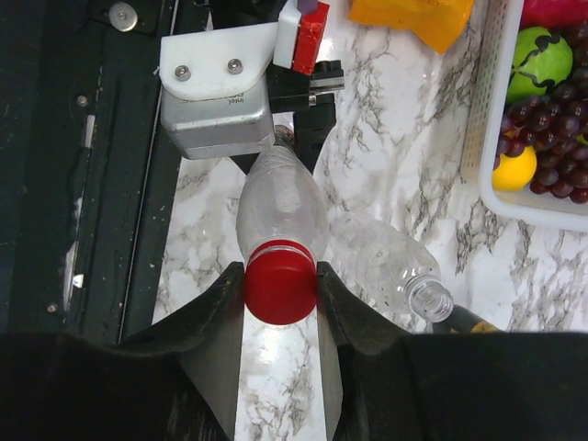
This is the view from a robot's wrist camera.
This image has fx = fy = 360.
Prompt: If something moved straight from the lens to each object at the same pace, which trip, to the plain bottle near 392,266 or the red cap near 280,275, would be quicker?
Response: the red cap

Prompt: Should the operator aim the camera further right or left to frame the plain bottle near 392,266 in the middle?
Response: right

Prompt: If I drag the red cap near 280,275 straight away from the plain bottle near 392,266, which way does it move in the image, left or right?
Response: left

Prompt: Should the photographer's focus distance for the red cap near 280,275 be set nearer or farther compared with that for the plain bottle near 392,266?
Response: nearer

